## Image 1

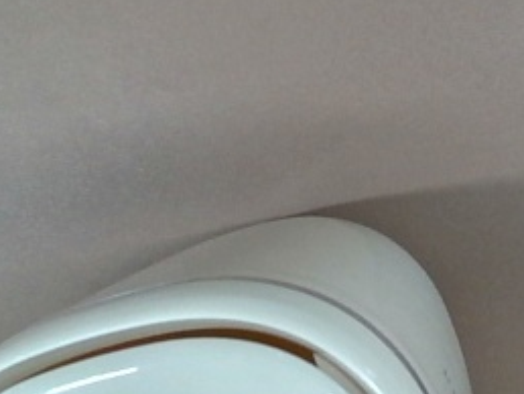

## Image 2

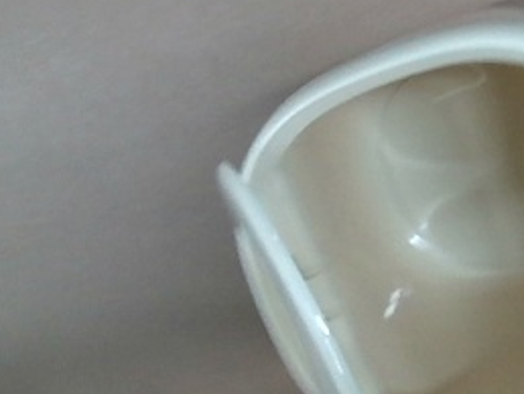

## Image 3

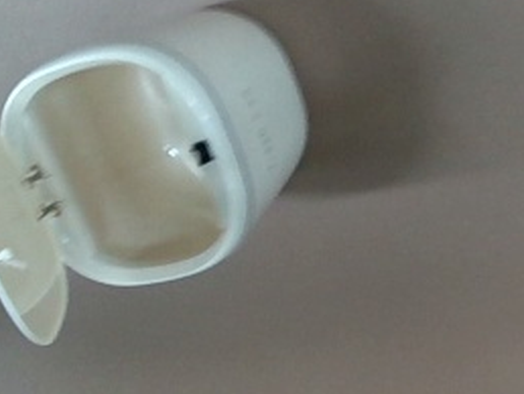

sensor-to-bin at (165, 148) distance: 49.0 cm
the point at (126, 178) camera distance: 47.6 cm
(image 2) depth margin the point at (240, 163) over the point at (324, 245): 8.9 cm
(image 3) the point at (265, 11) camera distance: 50.1 cm
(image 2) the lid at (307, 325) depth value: 21.4 cm
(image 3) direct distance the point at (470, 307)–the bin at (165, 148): 23.4 cm
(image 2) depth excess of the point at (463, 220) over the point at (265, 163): 7.0 cm
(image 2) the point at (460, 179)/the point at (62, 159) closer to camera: The point at (460, 179)
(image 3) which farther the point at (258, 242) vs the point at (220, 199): The point at (258, 242)
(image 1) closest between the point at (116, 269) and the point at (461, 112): The point at (461, 112)
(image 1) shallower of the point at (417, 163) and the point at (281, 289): The point at (281, 289)
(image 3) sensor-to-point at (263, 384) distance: 63.5 cm
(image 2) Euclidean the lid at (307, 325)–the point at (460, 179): 13.4 cm
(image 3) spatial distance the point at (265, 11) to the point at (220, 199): 14.9 cm
